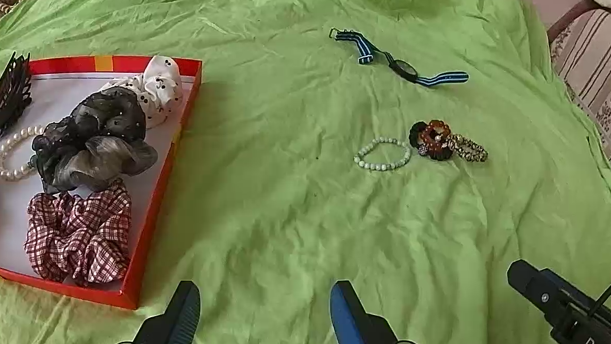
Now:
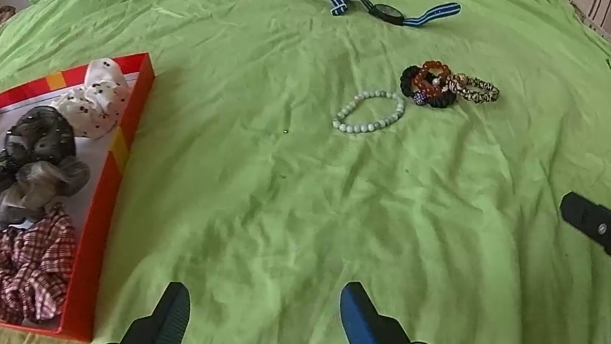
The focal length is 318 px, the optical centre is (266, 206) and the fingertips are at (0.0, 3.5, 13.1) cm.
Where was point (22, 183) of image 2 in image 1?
[94, 153]
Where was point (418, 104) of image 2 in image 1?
[421, 155]
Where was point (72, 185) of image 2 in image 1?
[139, 166]
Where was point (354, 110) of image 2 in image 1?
[371, 151]
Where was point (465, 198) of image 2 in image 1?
[450, 234]
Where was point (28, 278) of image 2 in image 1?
[88, 241]
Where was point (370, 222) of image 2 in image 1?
[379, 241]
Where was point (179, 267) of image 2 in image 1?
[231, 254]
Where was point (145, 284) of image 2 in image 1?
[198, 264]
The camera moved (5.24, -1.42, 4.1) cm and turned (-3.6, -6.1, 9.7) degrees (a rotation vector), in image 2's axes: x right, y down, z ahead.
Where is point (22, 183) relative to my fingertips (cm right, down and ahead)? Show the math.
Match in image 1: (94, 153)
Lens distortion: too large to triangulate
Estimated depth ~ 15.7 cm
Right of the camera ~ -15.4 cm
Down from the camera ~ -1.5 cm
Offset = (right, down, depth) - fingertips = (-15.4, -1.5, 15.7) - (0.0, 3.5, 13.1) = (-15.4, -5.0, 2.6) cm
Between the fingers? no
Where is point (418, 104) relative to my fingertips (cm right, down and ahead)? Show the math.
Match in image 1: (421, 155)
Lens distortion: noticeable, but triangulation still works here
Without the rotation = (421, 155) rotated by (3.6, 6.1, -9.7) degrees = (454, 100)
Disparity in x = 454 - 418 = 36 px
Pixels from centre = 454 - 266 = 188 px
Depth = (focal length * move right - pixels from centre * move ahead) / disparity = (318 * 5.24 - 188 * 4.1) / 36 = (1666.32 - 770.8) / 36 = 895.52 / 36 = 24.9 cm
Right of the camera ~ 13.5 cm
Down from the camera ~ -9.1 cm
Offset = (right, down, depth) - fingertips = (13.5, -9.1, 24.9) - (0.0, 3.5, 13.1) = (13.5, -12.6, 11.8) cm
Between the fingers? no
